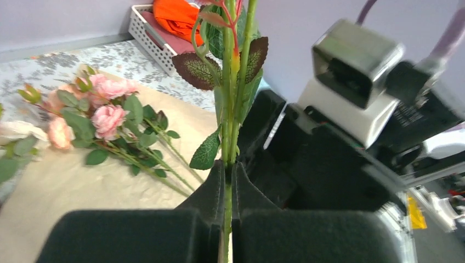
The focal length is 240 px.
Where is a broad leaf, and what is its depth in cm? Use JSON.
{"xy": [202, 161], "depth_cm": 14.8}
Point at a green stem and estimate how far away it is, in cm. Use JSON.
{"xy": [160, 131], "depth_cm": 55.8}
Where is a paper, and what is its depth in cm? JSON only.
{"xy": [62, 186], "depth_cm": 40.1}
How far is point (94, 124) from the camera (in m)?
0.43
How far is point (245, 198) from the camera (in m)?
0.09
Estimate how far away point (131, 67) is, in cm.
64.0
